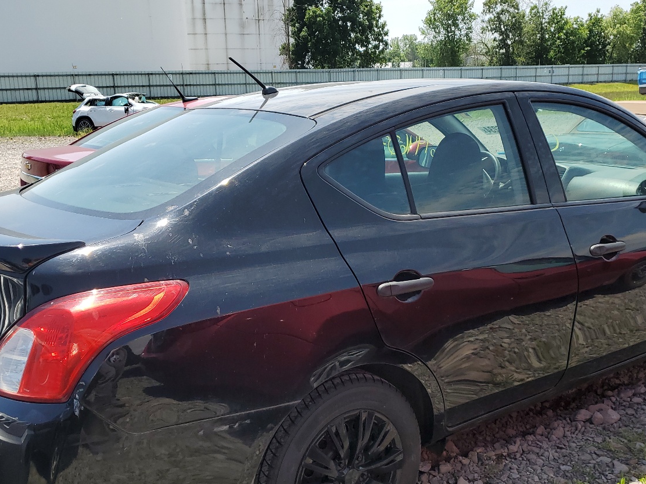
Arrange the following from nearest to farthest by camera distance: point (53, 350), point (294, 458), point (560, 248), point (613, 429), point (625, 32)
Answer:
point (53, 350)
point (294, 458)
point (560, 248)
point (613, 429)
point (625, 32)

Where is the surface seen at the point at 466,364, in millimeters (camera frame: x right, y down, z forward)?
(554, 473, 2585)

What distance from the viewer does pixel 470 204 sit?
2694mm

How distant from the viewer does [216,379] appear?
1.99 m

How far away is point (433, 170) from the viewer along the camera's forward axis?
107 inches

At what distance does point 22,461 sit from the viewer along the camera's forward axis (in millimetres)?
1831

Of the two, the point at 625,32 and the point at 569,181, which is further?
the point at 625,32

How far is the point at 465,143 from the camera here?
285 cm

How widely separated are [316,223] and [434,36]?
260ft

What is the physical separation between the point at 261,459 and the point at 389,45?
62279mm

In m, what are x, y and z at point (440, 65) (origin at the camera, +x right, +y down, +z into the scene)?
(12.76, -19.14, 73.88)

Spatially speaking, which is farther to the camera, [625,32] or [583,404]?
[625,32]

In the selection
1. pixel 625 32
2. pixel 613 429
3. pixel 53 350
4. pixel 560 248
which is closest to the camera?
pixel 53 350

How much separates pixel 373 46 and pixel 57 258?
199 ft

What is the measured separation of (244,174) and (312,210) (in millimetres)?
252

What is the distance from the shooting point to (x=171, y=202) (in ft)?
7.26

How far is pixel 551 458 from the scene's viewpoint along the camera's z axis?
3.11m

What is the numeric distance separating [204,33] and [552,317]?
6171 cm

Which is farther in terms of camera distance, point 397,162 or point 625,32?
point 625,32

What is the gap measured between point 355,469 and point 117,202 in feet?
4.08

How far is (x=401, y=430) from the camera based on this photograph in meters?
2.43

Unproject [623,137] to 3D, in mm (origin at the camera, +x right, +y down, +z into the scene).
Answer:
(1507, -526, 3376)

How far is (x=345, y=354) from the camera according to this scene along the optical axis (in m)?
2.21
